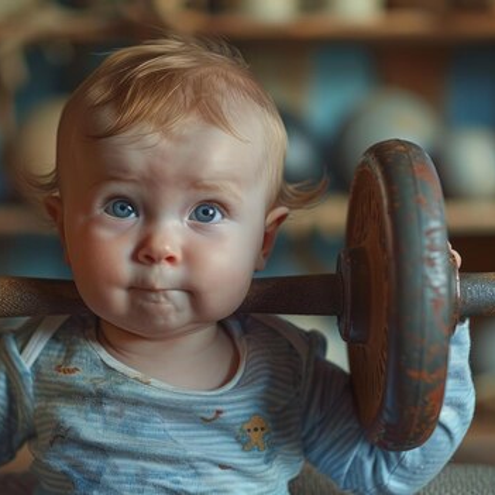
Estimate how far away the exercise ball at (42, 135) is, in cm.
217.6
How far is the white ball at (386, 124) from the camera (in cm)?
227.3
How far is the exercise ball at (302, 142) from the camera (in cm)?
220.3
